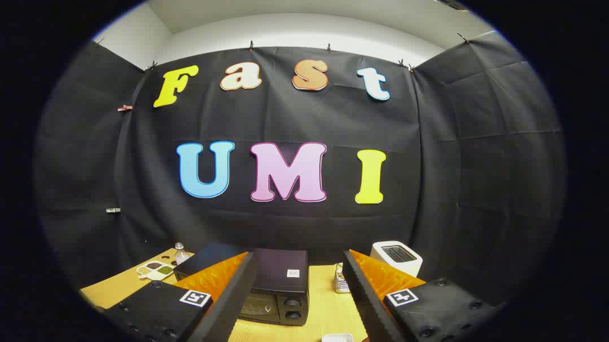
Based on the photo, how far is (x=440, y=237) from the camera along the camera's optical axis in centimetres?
71.8

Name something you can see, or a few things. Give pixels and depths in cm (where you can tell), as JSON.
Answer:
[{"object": "black toaster oven", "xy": [276, 292], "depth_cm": 28.2}, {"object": "small bottle", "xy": [179, 253], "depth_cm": 48.0}, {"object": "wooden table", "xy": [322, 311], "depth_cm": 37.4}, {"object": "white slot toaster", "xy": [397, 256], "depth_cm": 46.0}, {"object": "small jar", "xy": [341, 281]}]

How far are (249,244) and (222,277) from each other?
2.626 ft

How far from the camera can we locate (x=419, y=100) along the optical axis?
3.037 ft

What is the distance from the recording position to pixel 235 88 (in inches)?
33.45

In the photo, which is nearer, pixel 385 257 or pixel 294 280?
pixel 294 280

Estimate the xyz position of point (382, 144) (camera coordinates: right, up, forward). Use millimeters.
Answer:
(402, 158, 888)

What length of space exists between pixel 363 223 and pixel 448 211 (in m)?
0.475

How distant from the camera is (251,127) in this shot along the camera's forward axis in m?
0.841

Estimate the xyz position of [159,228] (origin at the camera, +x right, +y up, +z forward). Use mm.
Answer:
(-810, -361, 745)

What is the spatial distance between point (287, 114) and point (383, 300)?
896 mm

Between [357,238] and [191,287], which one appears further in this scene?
[357,238]

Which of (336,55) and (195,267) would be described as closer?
(195,267)

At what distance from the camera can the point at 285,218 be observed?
816 millimetres

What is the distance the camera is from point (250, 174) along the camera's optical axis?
2.697 ft

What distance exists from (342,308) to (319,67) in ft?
4.122

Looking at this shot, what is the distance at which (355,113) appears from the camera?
0.891 meters

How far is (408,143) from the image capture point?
904 millimetres
